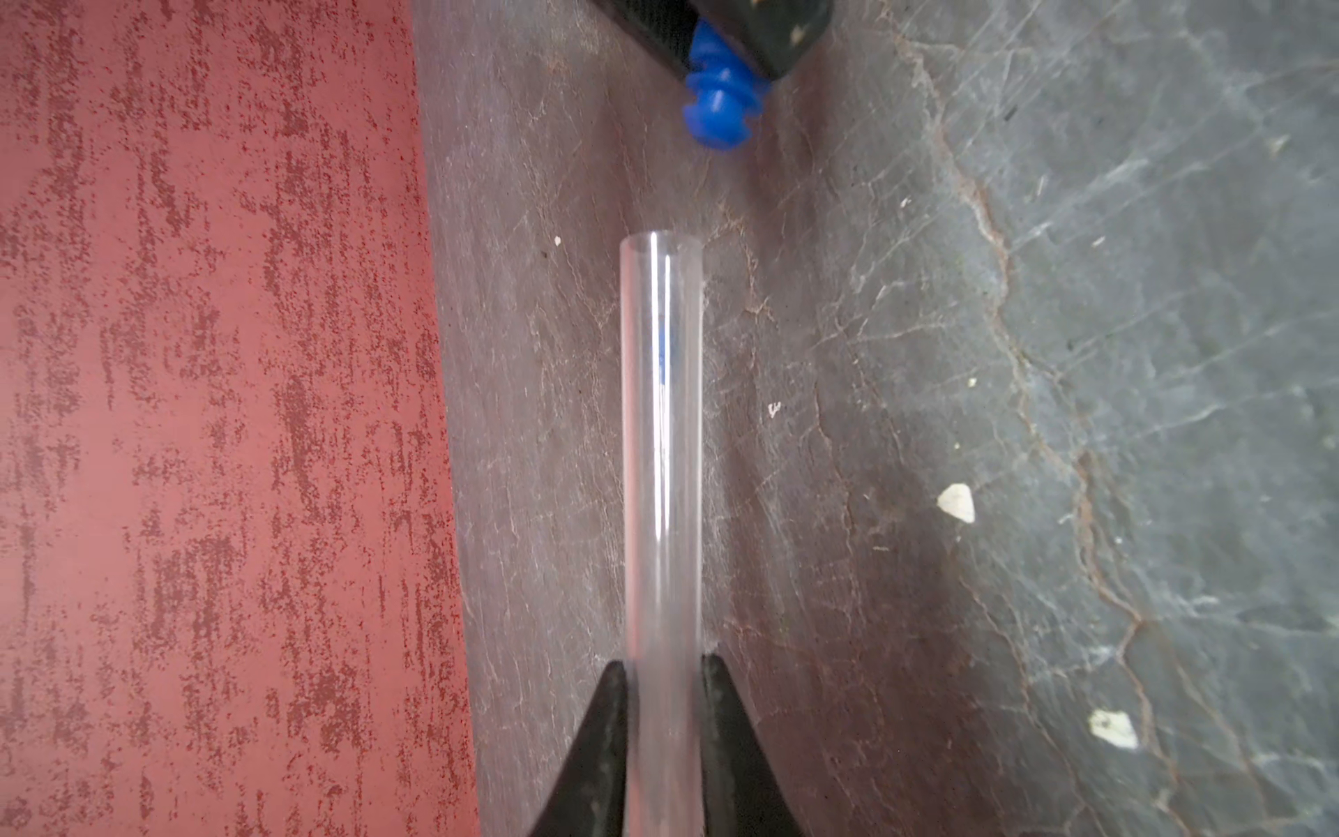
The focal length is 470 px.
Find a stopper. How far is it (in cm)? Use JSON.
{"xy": [722, 94], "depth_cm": 8.5}
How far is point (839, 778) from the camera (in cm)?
14.6
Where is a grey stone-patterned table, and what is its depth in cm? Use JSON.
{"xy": [1088, 361], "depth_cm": 9.7}
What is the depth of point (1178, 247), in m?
0.087
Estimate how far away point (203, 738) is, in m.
0.369
